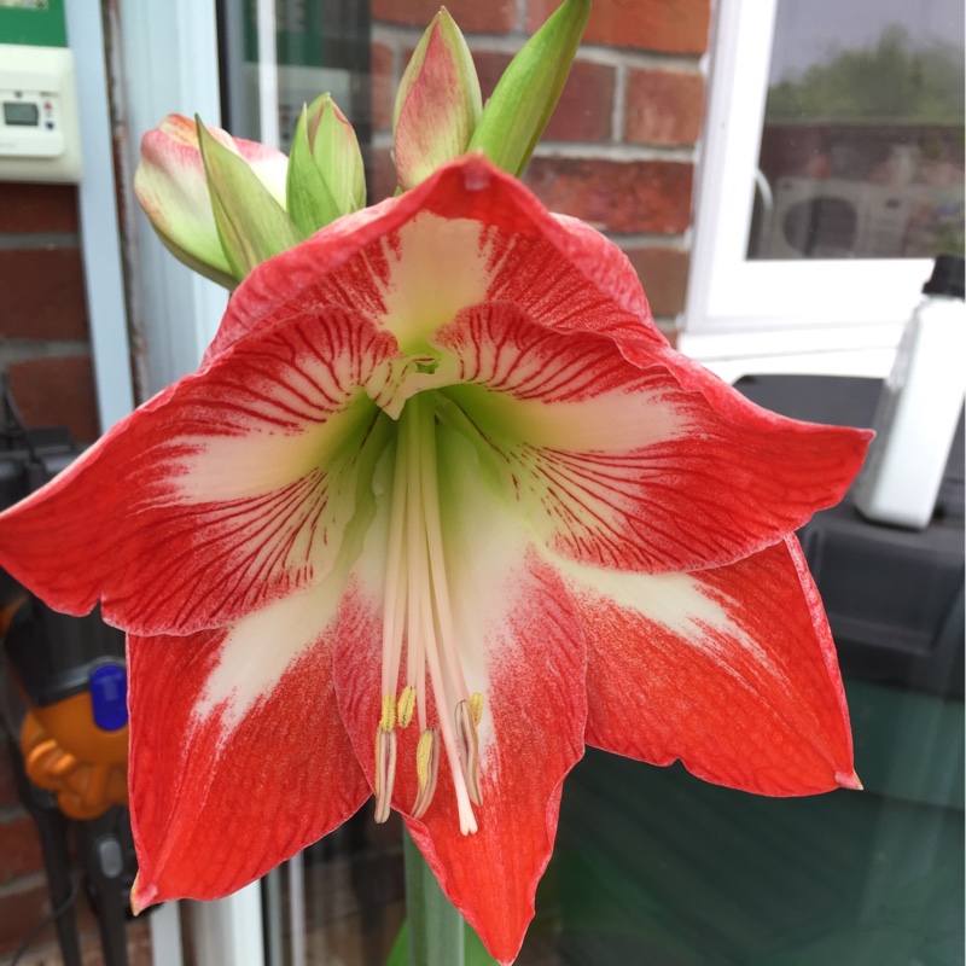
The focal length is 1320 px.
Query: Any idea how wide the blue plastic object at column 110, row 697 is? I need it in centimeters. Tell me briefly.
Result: Edge to edge, the blue plastic object at column 110, row 697 spans 2.3 cm.
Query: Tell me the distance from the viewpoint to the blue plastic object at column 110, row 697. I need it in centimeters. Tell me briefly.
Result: From the lens, the blue plastic object at column 110, row 697 is about 82.6 cm away.
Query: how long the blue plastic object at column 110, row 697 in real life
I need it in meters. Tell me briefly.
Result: Taking its longest dimension, the blue plastic object at column 110, row 697 measures about 0.042 m.
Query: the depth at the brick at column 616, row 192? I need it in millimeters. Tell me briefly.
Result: From the viewpoint of this photo, the brick at column 616, row 192 is 1046 mm away.
